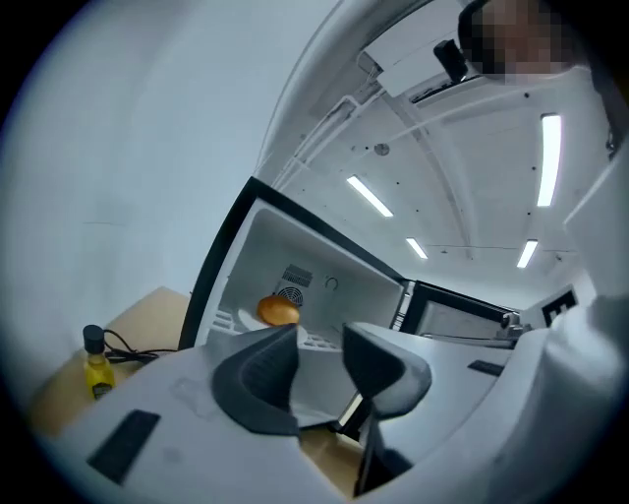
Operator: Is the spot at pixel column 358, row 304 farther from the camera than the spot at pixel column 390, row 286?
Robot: Yes.
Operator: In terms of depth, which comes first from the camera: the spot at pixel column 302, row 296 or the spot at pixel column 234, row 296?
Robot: The spot at pixel column 234, row 296.
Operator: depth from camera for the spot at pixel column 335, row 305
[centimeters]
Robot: Approximately 47.5 centimetres.
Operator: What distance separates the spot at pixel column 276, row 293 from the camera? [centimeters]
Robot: Approximately 39.7 centimetres.
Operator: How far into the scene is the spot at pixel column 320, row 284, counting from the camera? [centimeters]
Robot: Approximately 45.7 centimetres.
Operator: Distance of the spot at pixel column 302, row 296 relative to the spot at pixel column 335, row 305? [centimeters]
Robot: Approximately 12.7 centimetres.
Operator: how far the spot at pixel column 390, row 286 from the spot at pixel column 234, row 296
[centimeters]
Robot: Approximately 40.0 centimetres.
